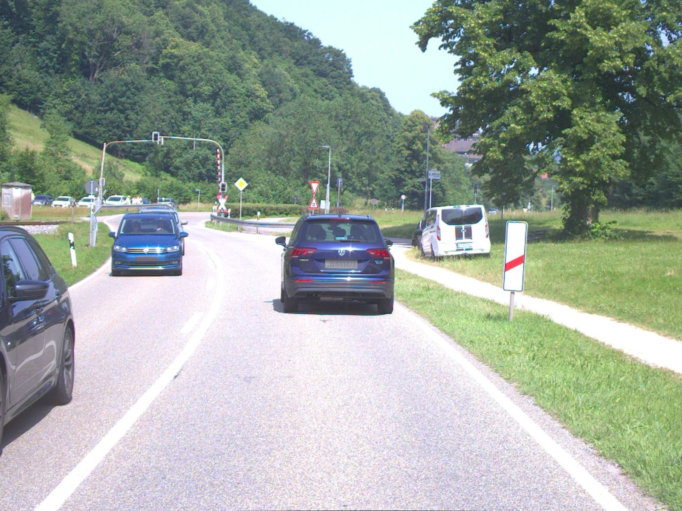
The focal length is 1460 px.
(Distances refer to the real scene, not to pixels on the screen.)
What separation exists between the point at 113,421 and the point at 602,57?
48.8 metres

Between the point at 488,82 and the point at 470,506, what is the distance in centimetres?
5373

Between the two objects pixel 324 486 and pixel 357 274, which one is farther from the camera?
pixel 357 274

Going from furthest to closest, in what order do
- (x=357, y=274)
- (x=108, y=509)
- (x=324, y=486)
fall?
1. (x=357, y=274)
2. (x=324, y=486)
3. (x=108, y=509)

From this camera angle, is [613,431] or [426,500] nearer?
[426,500]

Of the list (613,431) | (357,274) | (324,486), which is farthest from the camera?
(357,274)

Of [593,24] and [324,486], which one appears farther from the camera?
[593,24]

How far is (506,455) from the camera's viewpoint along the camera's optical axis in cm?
977

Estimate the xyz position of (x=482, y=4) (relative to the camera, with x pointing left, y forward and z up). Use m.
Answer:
(-6.38, 65.90, 11.30)

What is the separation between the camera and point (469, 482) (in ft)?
28.5

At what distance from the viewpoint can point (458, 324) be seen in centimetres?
2124

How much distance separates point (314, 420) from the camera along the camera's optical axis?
11.3 meters

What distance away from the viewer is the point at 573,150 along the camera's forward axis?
59061mm

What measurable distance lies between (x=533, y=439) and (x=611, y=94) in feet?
163

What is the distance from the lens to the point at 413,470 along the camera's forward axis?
30.1 ft

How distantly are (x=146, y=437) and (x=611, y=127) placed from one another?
1908 inches

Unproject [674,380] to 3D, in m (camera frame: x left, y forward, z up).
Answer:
(-3.30, 14.41, -1.23)

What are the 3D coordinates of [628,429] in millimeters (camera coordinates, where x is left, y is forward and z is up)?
(-2082, 10550, -1254)

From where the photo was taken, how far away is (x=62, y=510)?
7772 millimetres

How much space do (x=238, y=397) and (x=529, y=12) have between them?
174ft

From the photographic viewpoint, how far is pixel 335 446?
396 inches

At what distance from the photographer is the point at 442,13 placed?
64199 millimetres

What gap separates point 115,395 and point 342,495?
4.94m
